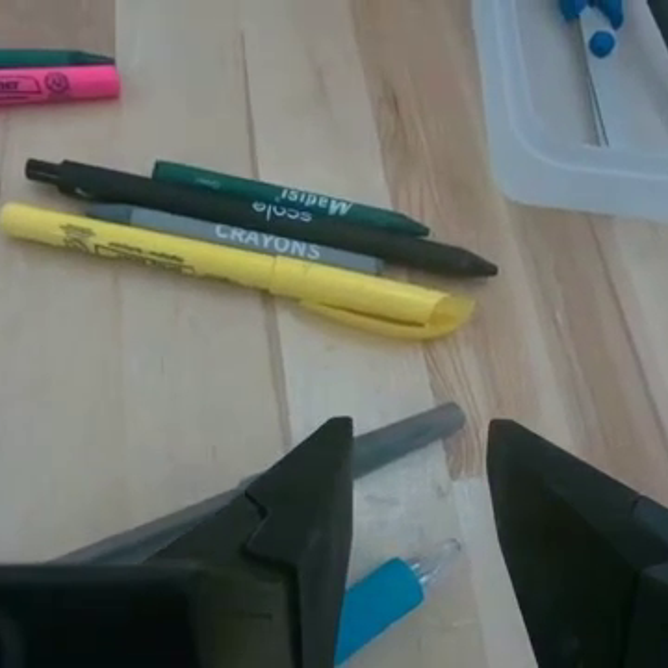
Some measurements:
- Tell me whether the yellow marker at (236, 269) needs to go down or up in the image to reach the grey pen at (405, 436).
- down
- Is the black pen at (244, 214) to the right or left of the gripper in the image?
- left
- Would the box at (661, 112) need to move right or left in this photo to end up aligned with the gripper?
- left
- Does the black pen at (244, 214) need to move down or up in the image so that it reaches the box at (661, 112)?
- up
